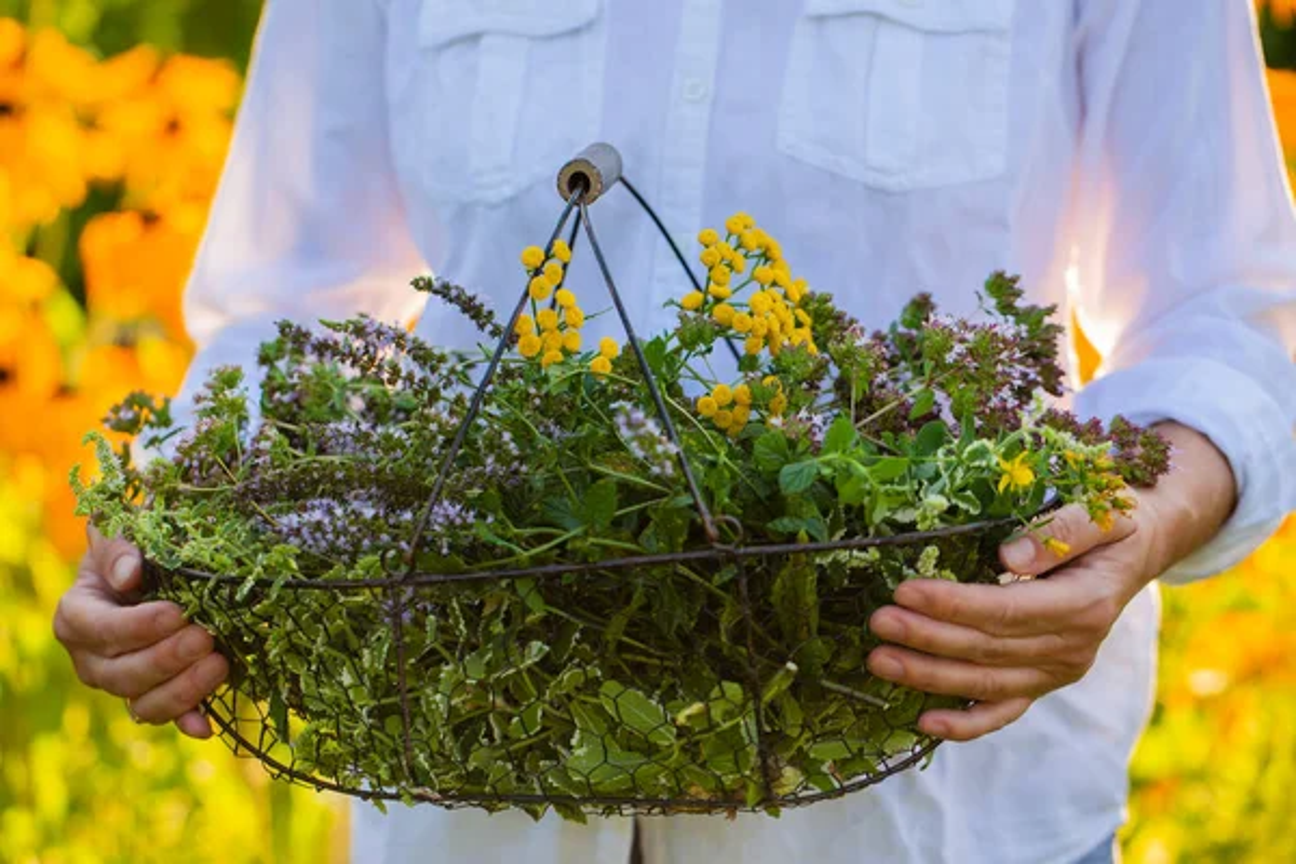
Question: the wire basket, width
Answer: roughly 0.323 metres

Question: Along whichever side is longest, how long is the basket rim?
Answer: roughly 0.360 metres

